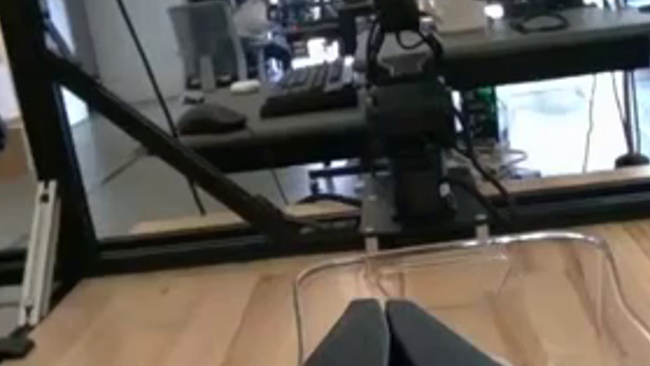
Prompt: Is the distance from the camera to the spot at pixel 366,283 smaller than the distance from the camera to the spot at pixel 352,143? Return a boolean.
Response: true

Prompt: Depth estimate for the spot at pixel 448,122, please. Answer in centimetres.
Response: 72 centimeters

Prompt: What distance is there between the spot at pixel 352,143 and the spot at pixel 92,85? Answer in centimetres.
Response: 44 centimeters

Prompt: how far is the spot at pixel 366,283 from the spot at pixel 448,122 in real life
Answer in centimetres.
Response: 17 centimeters

Prompt: how far away is the spot at pixel 401,129 from the camera in this shot
Answer in centimetres.
Response: 73 centimeters

Prompt: How far away does the spot at pixel 415,245 sit from the point where this was shot? Answer in centimetres.
Response: 74 centimeters

